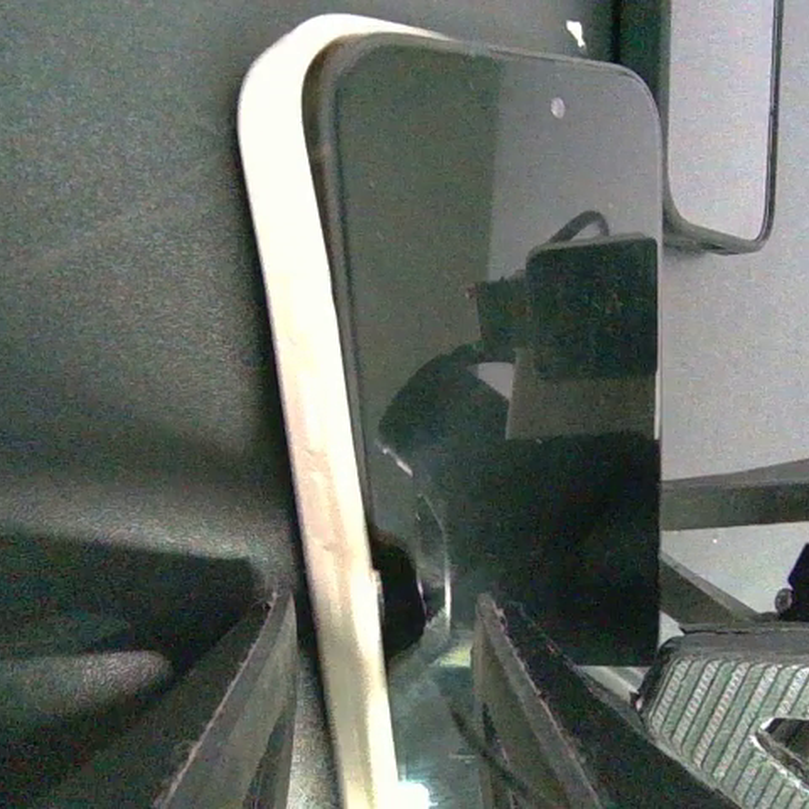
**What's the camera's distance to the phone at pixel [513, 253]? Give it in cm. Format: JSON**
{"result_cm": 10.1}

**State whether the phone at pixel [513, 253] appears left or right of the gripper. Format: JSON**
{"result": "right"}

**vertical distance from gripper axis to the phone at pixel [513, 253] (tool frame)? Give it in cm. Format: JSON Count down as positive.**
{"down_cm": -4.9}

